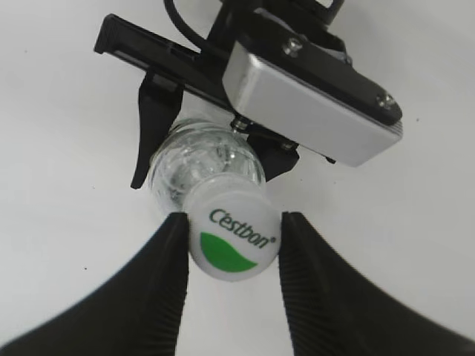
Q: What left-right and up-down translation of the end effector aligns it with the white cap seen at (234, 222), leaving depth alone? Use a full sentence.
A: Pointing the fingers straight at the white cap seen at (234, 222) calls for a shift of 0.0 cm left and 1.1 cm up.
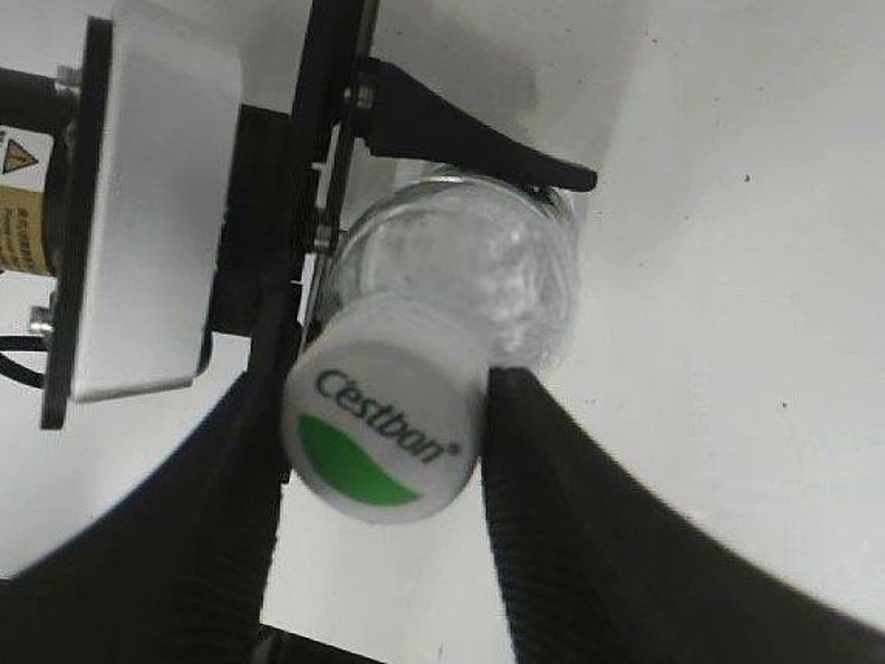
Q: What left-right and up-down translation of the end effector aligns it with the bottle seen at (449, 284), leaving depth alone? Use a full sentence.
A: Pointing the fingers straight at the bottle seen at (449, 284) calls for a shift of 1.5 cm right and 0.1 cm up.
